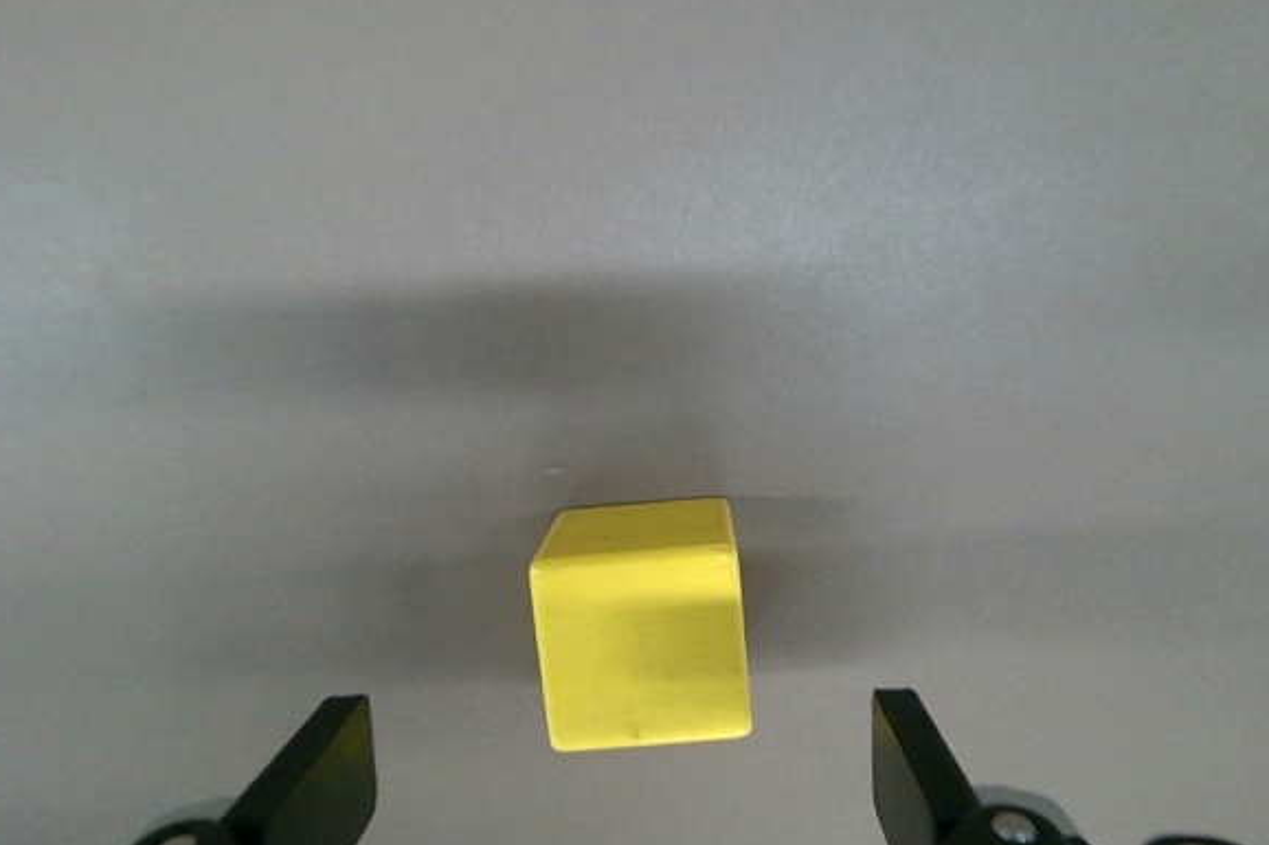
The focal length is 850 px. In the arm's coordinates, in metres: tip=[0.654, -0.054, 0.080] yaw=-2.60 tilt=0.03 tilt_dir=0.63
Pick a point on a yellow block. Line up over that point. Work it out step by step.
Yellow block: at (637, 582)
Where the gripper would land: (638, 622)
Offset right in the image ≈ 0.000 m
Offset up in the image ≈ 0.009 m
Image right, in the arm's axes = (cos(yaw), sin(yaw)) = (cos(-2.60), sin(-2.60)) = (-0.857, -0.516)
Image up, in the arm's axes = (-sin(yaw), cos(yaw)) = (0.516, -0.857)
Move = offset right * image right + offset up * image up = 0.000 * (-0.857, -0.516) + 0.009 * (0.516, -0.857) = (0.005, -0.008) m
New position = tip + move = (0.654, -0.054) + (0.005, -0.008) = (0.659, -0.062) m
Length of the move = sqrt(0.005^2 + (-0.008)^2) = 0.009 m
Lined up before moving (within 0.02 m)? 0.009 < 0.02, so yes
